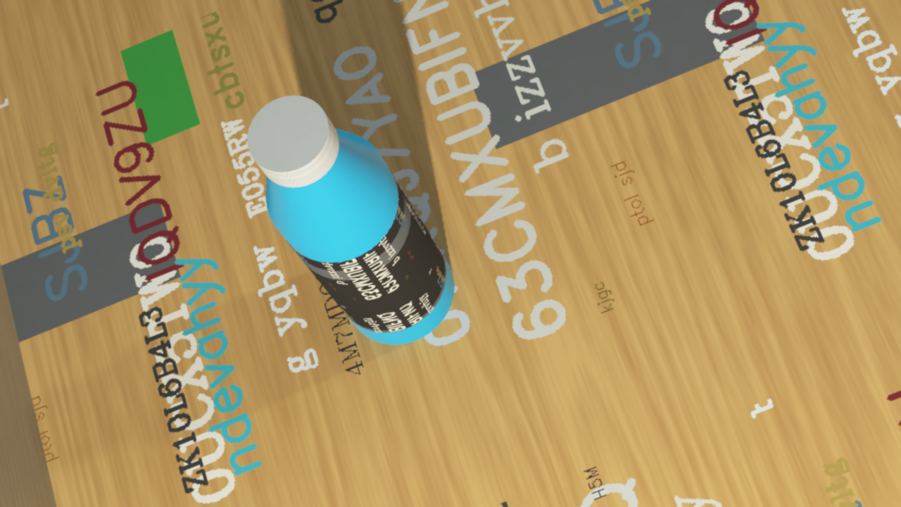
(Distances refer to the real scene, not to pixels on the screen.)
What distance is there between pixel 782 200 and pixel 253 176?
0.234 metres

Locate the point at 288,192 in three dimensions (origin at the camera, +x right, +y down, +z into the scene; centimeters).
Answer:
(-5.8, -2.2, 68.2)

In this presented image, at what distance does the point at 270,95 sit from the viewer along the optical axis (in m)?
0.859

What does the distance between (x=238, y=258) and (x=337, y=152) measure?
16.9 centimetres

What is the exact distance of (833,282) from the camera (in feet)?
2.501

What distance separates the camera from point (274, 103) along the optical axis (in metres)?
0.674

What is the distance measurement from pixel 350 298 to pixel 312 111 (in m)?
0.106

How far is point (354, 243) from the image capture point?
70.4 centimetres

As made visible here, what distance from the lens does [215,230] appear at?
839 mm

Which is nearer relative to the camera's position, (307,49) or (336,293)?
(336,293)

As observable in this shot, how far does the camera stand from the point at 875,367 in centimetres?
74.5

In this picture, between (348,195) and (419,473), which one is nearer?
(348,195)

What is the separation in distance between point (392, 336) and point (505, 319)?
0.047 metres

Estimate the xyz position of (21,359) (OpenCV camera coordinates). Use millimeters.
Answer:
(-189, 47, 835)

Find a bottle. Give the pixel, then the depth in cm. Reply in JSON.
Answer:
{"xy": [350, 222], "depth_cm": 69.4}

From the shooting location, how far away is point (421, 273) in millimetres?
757

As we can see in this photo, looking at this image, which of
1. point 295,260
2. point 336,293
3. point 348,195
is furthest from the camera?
point 295,260

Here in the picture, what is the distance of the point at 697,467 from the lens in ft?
2.448
